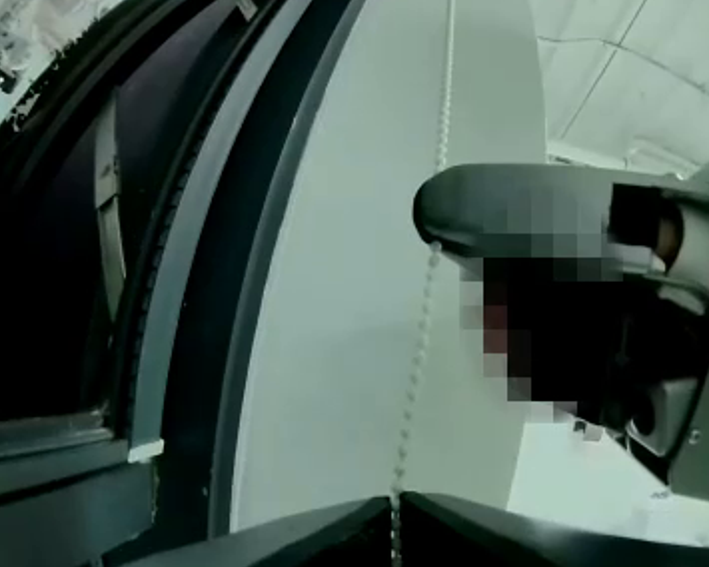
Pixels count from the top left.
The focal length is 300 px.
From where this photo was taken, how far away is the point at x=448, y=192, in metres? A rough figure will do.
0.10
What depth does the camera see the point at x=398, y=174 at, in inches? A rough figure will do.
10
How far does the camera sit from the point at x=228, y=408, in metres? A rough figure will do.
0.20
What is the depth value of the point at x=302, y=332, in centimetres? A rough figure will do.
24
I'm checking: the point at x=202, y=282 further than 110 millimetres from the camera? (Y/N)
Y.
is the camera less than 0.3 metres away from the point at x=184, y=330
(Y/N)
Y.
